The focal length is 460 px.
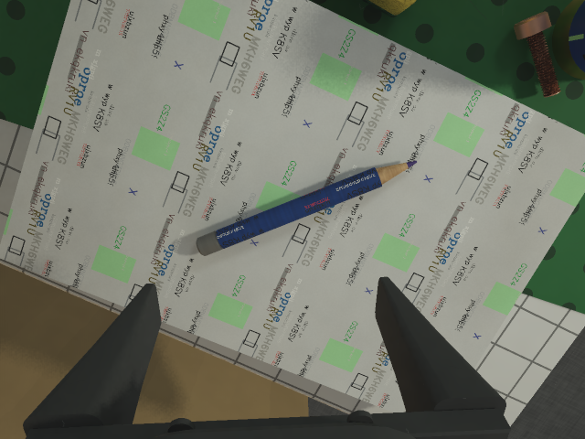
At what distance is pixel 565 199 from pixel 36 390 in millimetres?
534

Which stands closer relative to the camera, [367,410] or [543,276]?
[543,276]

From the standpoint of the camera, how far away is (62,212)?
0.741 ft

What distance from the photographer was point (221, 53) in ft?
0.675

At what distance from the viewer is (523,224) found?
22.6cm

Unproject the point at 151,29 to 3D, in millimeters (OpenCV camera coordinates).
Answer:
(-62, -83, 203)

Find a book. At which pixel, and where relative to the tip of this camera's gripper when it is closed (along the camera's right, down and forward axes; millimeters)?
[264, 134], offset (-6, -64, 71)

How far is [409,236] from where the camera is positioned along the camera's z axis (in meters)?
0.228

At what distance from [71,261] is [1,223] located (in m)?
0.062

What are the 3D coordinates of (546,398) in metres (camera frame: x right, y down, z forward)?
(0.632, 0.445, 1.155)

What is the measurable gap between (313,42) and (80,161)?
0.397 feet

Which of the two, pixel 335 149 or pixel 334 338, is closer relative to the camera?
pixel 335 149

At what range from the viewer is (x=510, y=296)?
0.237m

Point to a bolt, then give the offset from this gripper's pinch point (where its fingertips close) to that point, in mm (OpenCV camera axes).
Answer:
[539, 50], offset (127, -106, 80)

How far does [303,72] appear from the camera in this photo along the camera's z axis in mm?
208

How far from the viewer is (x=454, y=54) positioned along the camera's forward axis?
0.234 metres

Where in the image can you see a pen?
[298, 208]

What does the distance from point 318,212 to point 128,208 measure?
0.303ft

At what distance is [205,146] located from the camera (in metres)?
0.217
